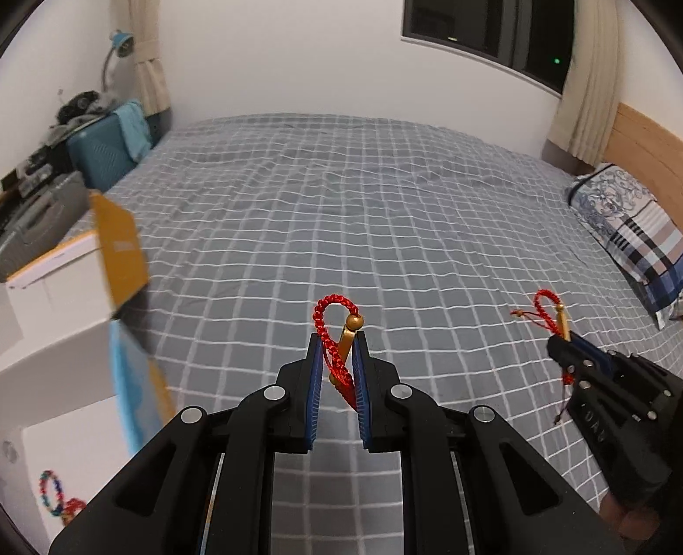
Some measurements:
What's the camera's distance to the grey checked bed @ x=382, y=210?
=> About 57.6 cm from the camera.
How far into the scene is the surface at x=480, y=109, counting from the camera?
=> Close to 85.0 cm.
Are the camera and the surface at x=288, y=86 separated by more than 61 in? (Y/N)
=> N
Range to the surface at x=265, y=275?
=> Estimated at 39.3 cm.
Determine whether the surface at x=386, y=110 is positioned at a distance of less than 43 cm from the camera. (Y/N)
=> N
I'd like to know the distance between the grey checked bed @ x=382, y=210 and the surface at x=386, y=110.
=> It comes to 60.7 cm.
